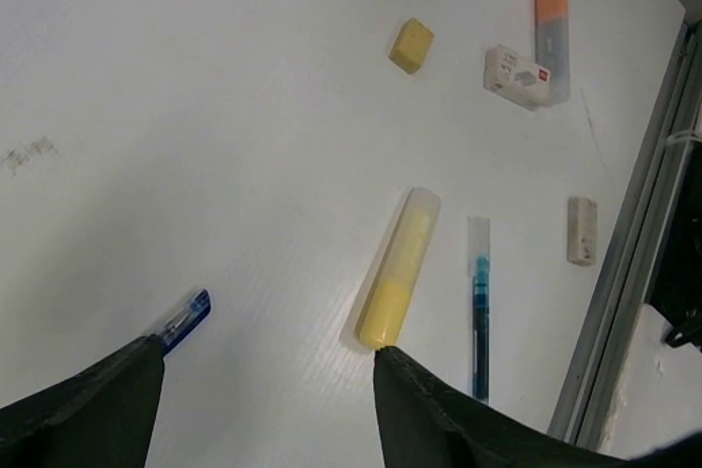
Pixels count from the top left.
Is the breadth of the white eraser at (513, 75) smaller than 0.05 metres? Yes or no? yes
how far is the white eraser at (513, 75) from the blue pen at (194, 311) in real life 0.313 metres
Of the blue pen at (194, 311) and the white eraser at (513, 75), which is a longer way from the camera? the white eraser
